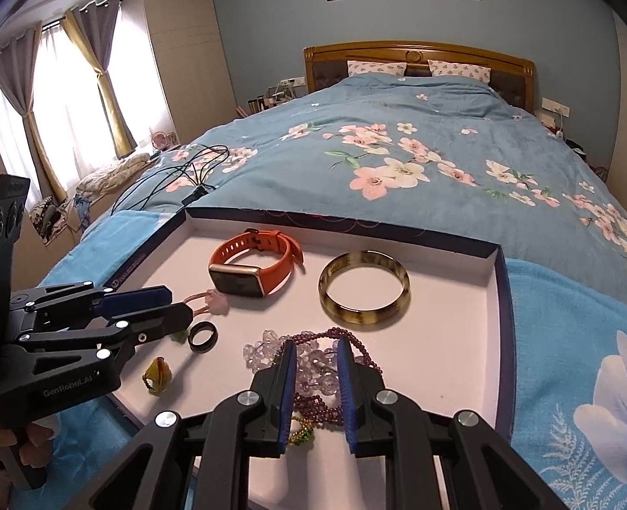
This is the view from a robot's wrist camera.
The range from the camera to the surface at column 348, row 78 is 1581 millimeters.
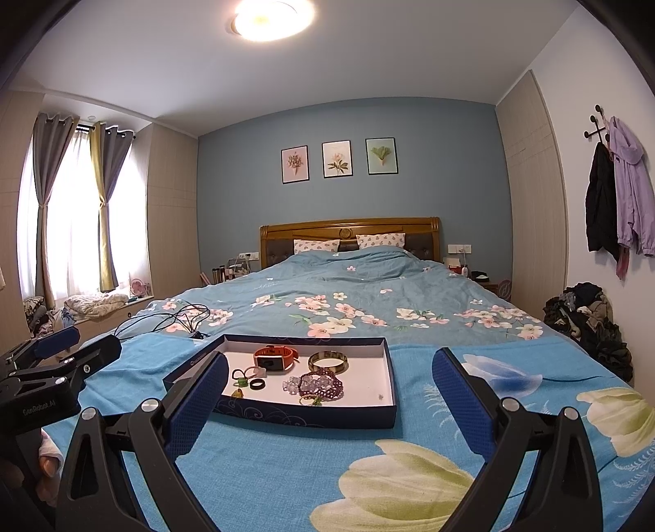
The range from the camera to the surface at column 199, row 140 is 2579 millimeters.
